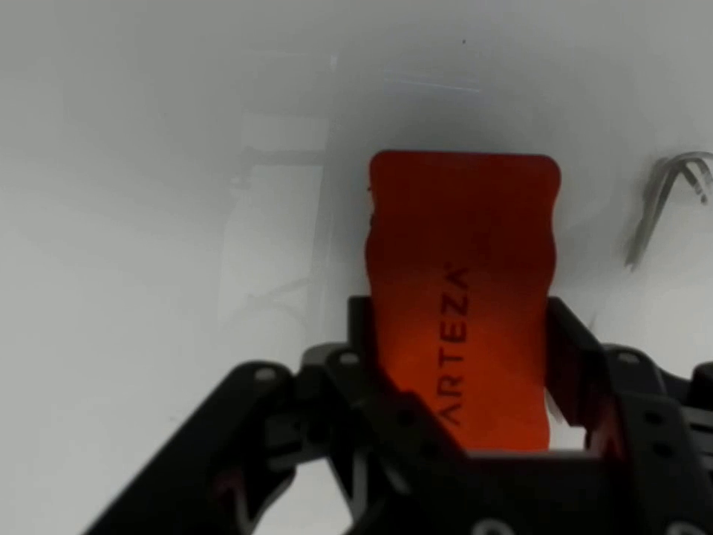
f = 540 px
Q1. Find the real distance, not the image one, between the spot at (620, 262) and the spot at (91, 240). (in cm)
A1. Straight line: 17.9 cm.

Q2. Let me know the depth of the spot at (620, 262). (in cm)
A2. It's 17.6 cm away.

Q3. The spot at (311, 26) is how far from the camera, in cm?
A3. Roughly 18.0 cm.

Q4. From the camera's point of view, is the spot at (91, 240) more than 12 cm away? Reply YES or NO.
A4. YES

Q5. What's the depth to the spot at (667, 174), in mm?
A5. Estimated at 173 mm.

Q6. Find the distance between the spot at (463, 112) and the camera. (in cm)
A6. About 17.7 cm from the camera.

